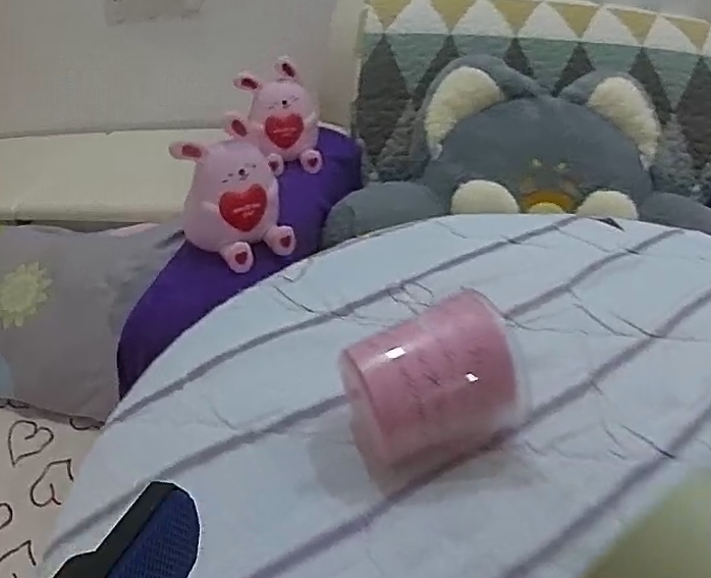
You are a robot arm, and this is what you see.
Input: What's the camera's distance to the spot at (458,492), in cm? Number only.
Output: 25.4
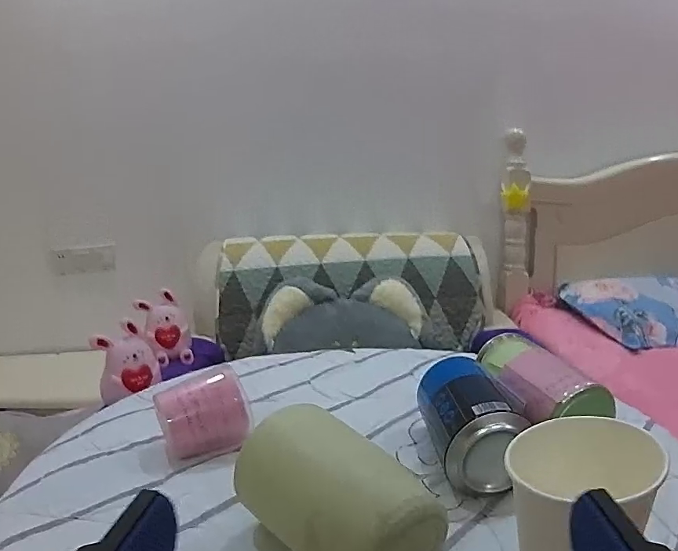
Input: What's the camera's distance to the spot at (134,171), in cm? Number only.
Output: 130.5
